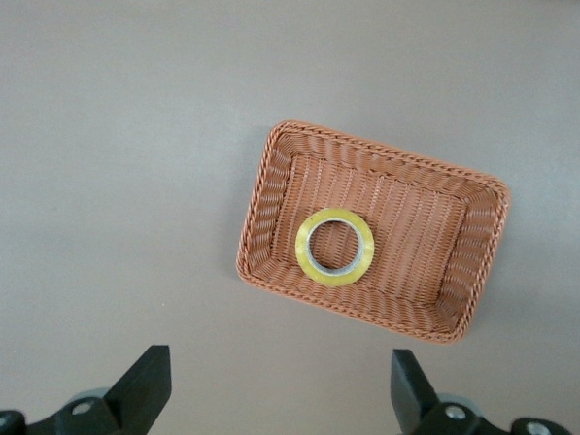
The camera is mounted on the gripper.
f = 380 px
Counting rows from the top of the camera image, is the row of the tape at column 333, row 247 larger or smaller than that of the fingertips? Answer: The row number is smaller for the tape at column 333, row 247.
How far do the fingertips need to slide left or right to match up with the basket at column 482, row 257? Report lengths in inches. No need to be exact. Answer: 10 inches to the right, more or less.
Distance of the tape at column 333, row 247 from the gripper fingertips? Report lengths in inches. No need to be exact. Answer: I estimate 17 inches.
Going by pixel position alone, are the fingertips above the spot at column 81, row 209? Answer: No.
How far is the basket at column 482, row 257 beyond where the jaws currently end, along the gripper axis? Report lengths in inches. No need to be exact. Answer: 14 inches in the pointing direction.
